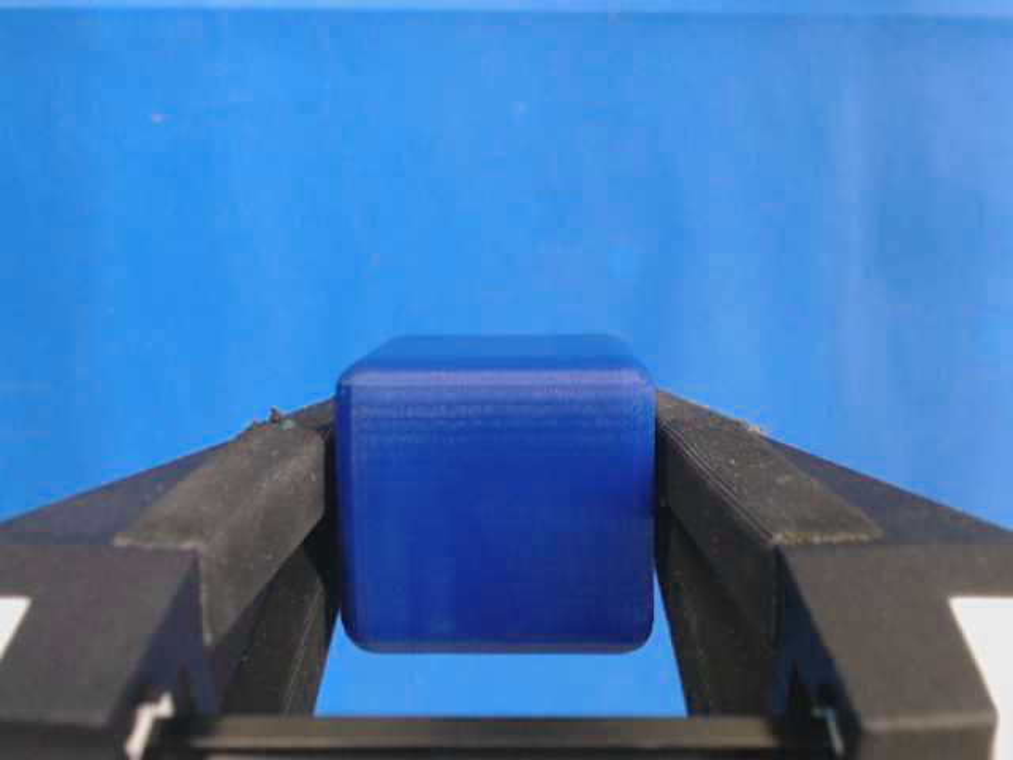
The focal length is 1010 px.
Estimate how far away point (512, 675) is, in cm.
37.9
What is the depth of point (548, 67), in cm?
35.6
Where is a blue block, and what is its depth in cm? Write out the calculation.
Position in the image: (497, 455)
Endpoints: (339, 494), (651, 494)
Apparent size = 651 - 339 = 312 px
Real size ≈ 4.0 cm
Depth = focal length * real size / apparent size = 1010 * 4.0 / 312 = 12.9 cm
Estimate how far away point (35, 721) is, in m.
0.086
